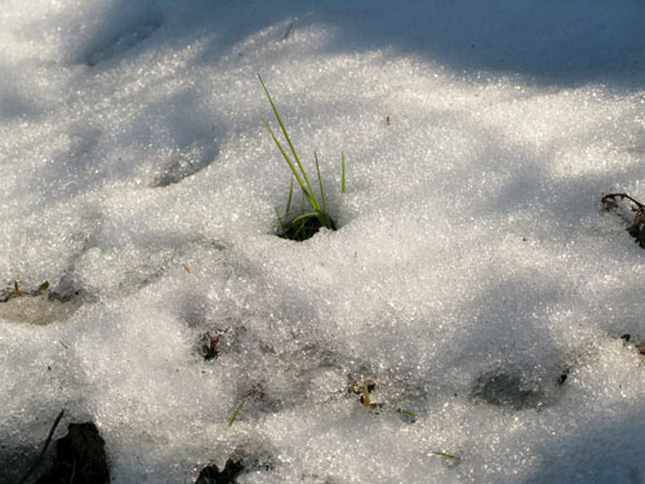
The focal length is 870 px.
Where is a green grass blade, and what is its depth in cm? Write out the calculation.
Pixel: (290, 143)
Opposite edges: (258, 74), (319, 209)
Size in the image = sqrt((319 - 258)^2 + (209 - 74)^2) = 148 px
Physical size ≈ 10.3 cm
Depth = focal length * physical size / size in the image = 870 * 10.3 / 148 = 60.5 cm
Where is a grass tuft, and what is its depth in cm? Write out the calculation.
Pixel: (308, 194)
Opposite edges: (258, 75), (312, 235)
Size in the image = sqrt((312 - 258)^2 + (235 - 75)^2) = 169 px
Physical size ≈ 12.3 cm
Depth = focal length * physical size / size in the image = 870 * 12.3 / 169 = 63.3 cm
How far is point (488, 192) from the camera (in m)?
0.610
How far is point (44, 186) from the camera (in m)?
0.676
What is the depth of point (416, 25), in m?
0.737
